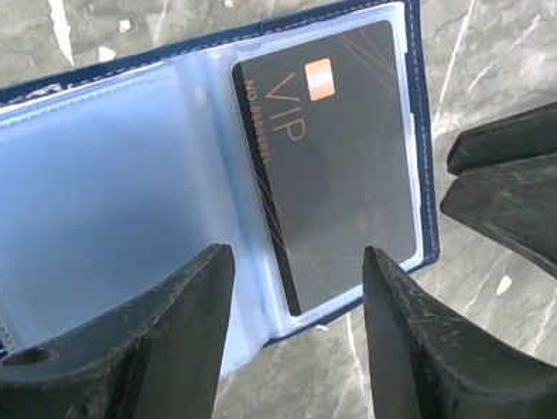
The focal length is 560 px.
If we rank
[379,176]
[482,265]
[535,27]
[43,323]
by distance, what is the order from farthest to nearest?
[482,265] → [535,27] → [379,176] → [43,323]

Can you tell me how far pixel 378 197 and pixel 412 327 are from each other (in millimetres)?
99

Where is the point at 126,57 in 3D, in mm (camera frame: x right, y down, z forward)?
(-38, -39, 142)

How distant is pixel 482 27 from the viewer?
7.80 inches

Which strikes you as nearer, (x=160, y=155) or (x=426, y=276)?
(x=160, y=155)

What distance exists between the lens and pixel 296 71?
0.155 metres

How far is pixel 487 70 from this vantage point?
0.676ft

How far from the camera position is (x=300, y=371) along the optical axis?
20.8 centimetres

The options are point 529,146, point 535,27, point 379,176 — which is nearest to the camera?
point 529,146

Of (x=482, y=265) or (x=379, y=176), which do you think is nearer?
(x=379, y=176)

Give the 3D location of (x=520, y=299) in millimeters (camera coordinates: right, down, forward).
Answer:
(120, 44, 266)

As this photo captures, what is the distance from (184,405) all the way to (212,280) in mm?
30

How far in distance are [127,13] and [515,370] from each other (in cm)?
12.0

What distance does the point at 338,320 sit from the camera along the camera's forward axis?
209 mm

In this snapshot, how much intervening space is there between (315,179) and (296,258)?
26 mm

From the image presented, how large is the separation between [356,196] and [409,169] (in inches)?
0.92

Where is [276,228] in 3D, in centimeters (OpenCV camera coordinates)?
(0.0, 0.6, 16.8)

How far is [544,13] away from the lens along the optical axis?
21.2cm

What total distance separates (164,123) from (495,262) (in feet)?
0.564

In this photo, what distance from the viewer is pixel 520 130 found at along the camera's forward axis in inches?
6.27

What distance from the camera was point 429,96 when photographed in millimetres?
196

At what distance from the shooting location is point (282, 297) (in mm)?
179
